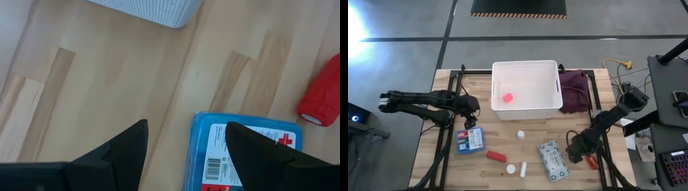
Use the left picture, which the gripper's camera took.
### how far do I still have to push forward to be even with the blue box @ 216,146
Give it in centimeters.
7.1 centimeters.

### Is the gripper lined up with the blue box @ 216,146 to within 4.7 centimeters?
No.

